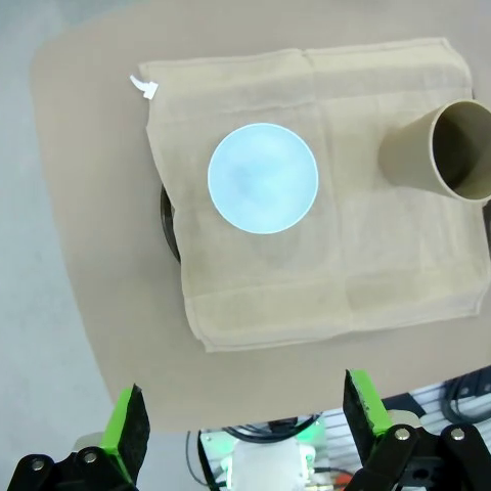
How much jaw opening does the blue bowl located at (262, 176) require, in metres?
0.115 metres

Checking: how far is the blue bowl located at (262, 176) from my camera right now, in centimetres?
The blue bowl located at (262, 176) sits about 38.9 centimetres away.

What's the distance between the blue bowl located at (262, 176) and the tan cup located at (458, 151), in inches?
Best guess: 8.4 inches.

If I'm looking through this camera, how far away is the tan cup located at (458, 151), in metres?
Looks like 0.323 metres.

